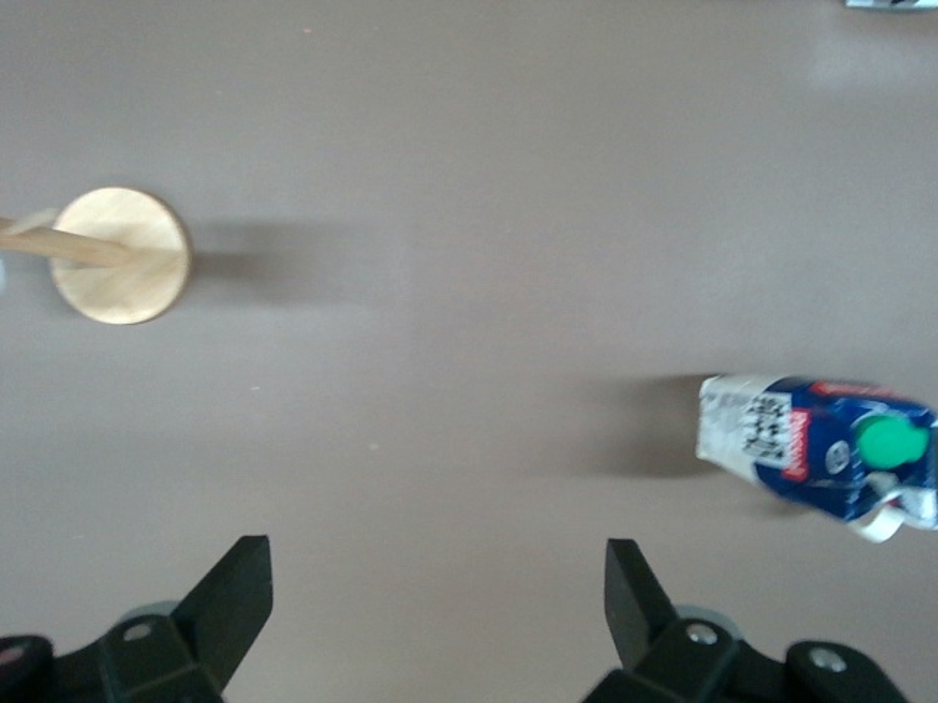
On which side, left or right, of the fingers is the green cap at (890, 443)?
right
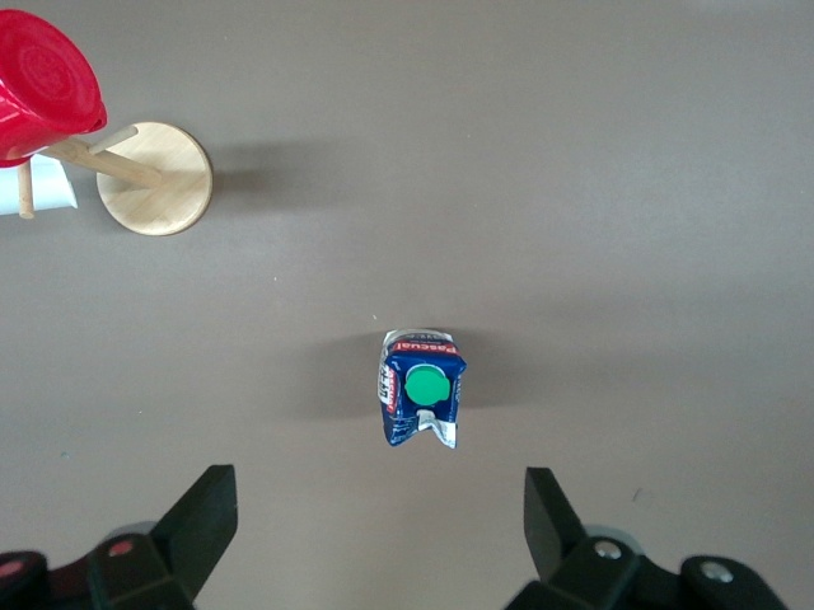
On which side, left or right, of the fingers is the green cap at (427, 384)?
right
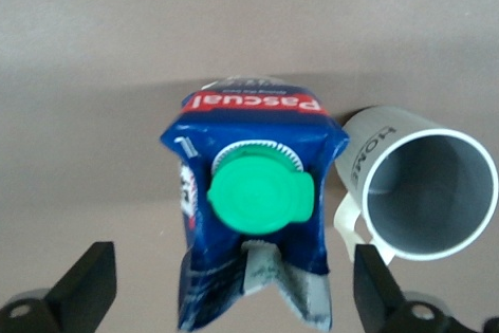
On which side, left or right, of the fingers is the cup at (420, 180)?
right
